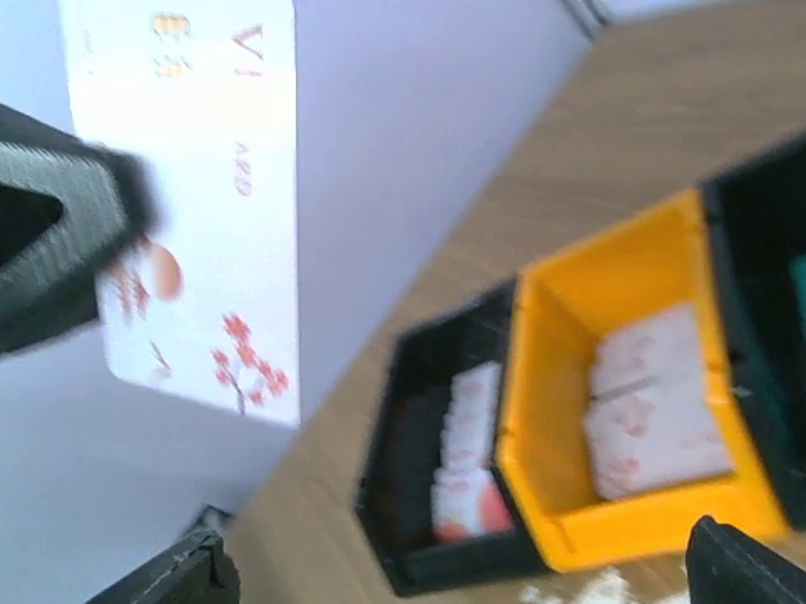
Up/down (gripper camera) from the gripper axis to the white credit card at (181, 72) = up
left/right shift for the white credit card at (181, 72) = left by 5.4 cm
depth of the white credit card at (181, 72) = 12.3 cm
